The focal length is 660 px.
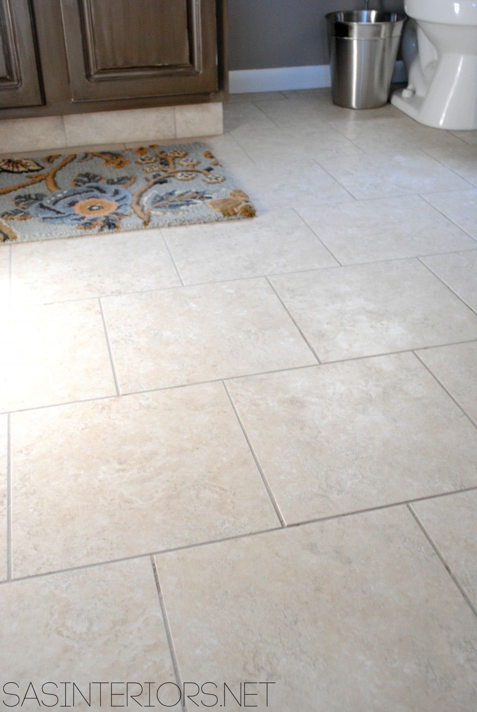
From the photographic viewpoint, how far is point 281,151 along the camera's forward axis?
2.60 m

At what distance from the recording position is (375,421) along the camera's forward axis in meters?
1.28

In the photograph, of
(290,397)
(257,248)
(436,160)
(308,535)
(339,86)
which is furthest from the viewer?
(339,86)

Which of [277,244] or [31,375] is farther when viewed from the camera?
[277,244]

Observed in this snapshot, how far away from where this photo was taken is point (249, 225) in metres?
2.05

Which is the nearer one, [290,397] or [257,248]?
[290,397]

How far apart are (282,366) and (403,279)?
53 centimetres

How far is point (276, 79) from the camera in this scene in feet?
10.9

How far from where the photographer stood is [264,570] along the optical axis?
0.99 meters

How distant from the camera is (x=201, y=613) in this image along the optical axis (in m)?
0.93

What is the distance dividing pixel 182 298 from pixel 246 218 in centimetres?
54

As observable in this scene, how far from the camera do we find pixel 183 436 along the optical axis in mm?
1239

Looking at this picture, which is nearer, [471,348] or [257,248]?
[471,348]

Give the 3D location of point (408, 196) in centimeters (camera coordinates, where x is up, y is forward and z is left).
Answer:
(54, 224, -57)

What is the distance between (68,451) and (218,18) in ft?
6.51

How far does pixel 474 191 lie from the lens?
89.6 inches

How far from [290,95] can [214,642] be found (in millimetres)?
2944

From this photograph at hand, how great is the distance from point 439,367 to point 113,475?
73 centimetres

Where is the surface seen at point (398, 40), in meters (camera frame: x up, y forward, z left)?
(1.41, 2.97, -0.72)

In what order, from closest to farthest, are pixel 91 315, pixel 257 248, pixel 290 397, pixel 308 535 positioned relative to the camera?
pixel 308 535
pixel 290 397
pixel 91 315
pixel 257 248

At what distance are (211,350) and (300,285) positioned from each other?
1.24ft

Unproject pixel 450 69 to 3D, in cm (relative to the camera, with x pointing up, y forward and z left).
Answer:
(120, 278, -89)

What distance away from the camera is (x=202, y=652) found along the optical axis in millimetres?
887
